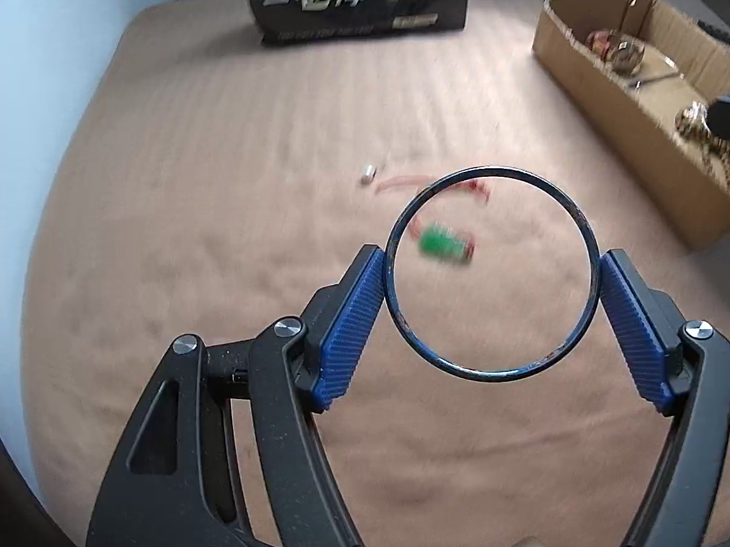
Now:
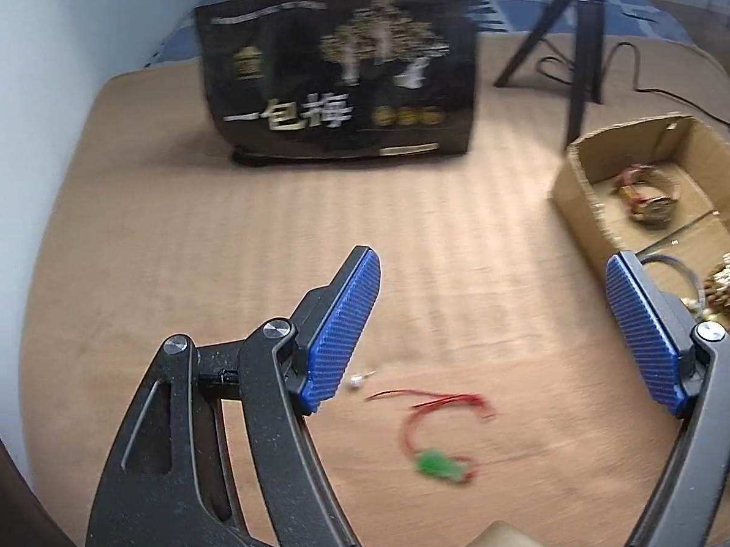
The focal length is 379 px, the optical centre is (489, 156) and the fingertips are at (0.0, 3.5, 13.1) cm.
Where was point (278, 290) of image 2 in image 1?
[305, 122]
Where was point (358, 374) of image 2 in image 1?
[369, 168]
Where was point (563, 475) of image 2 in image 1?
[559, 258]
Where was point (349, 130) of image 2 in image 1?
[366, 6]
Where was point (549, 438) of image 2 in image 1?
[541, 220]
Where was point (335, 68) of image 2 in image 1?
out of view
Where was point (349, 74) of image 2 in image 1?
out of view
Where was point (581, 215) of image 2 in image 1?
[556, 47]
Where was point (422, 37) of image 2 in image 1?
out of view
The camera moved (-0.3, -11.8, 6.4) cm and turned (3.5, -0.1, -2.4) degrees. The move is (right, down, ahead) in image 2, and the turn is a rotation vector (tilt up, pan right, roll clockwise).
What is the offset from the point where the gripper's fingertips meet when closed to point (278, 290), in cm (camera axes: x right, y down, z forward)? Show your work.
Match in image 1: (305, 122)
Lens distortion: too large to triangulate
Depth by eye ≈ 23.2 cm
Right of the camera ≈ -15.3 cm
Down from the camera ≈ 9.8 cm
Offset = (right, down, depth) − fingertips = (-15.3, 9.8, 23.2) − (0.0, 3.5, 13.1) = (-15.3, 6.3, 10.1) cm
If I closed now, would that point be between the fingertips? no
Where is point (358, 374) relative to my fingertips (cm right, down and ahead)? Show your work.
Match in image 1: (369, 168)
Lens distortion: too large to triangulate
Depth by eye ≈ 20.4 cm
Right of the camera ≈ -8.4 cm
Down from the camera ≈ 14.1 cm
Offset = (right, down, depth) − fingertips = (-8.4, 14.1, 20.4) − (0.0, 3.5, 13.1) = (-8.4, 10.6, 7.3) cm
If I closed now, would that point be between the fingertips? no
